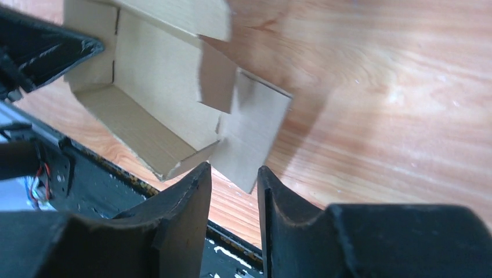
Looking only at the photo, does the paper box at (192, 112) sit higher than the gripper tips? Yes
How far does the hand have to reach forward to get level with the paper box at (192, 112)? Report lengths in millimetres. ~85 millimetres
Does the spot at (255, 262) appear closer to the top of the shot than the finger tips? No
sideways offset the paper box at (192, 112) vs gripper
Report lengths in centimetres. Left by 4.2 centimetres
